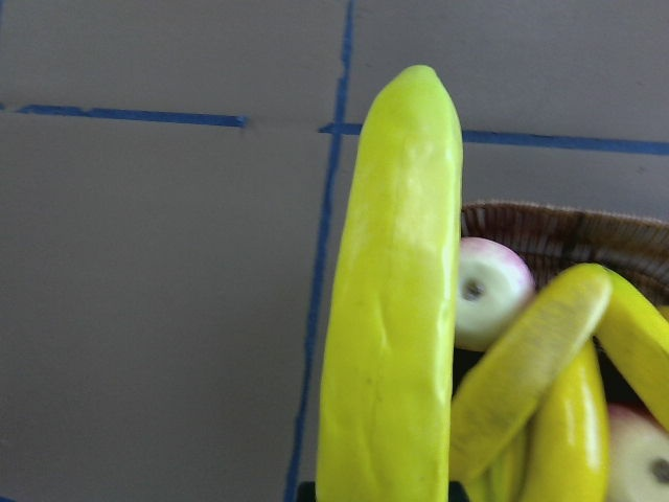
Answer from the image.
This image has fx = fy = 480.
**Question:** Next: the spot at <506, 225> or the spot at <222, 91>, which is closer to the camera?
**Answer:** The spot at <506, 225> sits closer.

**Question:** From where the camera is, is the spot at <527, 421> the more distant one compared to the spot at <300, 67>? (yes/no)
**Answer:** no

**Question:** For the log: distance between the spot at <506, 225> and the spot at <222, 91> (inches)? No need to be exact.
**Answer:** It comes to 11 inches.

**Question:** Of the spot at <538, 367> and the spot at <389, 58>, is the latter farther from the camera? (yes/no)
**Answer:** yes

